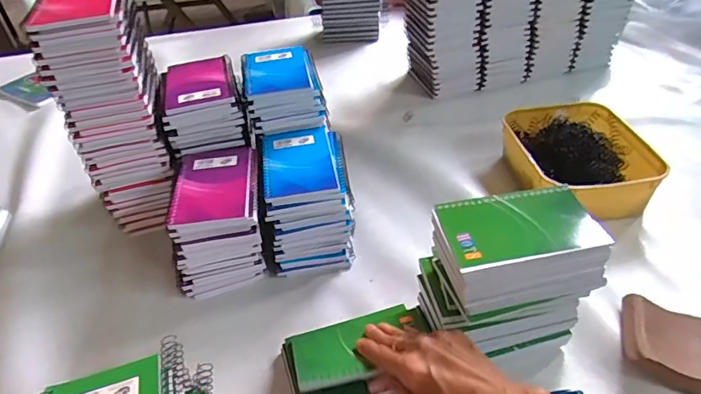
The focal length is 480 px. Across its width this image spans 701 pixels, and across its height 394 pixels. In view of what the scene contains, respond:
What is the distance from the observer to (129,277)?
0.60m

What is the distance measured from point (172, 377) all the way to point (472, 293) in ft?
0.81

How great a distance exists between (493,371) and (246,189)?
12.28 inches

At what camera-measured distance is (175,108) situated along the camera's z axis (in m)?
0.57

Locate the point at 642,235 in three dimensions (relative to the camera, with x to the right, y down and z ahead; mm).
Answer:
(367, 49, 602)

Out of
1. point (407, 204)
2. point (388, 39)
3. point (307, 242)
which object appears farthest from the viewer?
point (388, 39)

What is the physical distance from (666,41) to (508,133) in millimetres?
653

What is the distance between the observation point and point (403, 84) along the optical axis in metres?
0.95

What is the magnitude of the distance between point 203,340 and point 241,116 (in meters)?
0.27

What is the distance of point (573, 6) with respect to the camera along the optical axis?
34.60 inches

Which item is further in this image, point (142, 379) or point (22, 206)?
point (22, 206)

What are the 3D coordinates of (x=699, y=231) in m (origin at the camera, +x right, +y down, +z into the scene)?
(0.434, 0.043, 0.596)

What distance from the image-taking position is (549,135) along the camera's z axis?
65.3cm

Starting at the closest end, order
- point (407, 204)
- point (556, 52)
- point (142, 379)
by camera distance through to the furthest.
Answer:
point (142, 379), point (407, 204), point (556, 52)

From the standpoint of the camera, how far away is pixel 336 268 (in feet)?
1.93

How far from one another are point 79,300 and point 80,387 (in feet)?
0.84

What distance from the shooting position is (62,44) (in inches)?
19.73

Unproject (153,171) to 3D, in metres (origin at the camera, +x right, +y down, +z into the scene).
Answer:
(-0.252, -0.032, 0.613)

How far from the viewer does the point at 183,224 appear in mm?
495

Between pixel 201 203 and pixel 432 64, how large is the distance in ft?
1.74

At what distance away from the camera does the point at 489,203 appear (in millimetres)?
442

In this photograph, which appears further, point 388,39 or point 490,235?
point 388,39

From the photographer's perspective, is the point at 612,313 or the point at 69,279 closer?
the point at 612,313
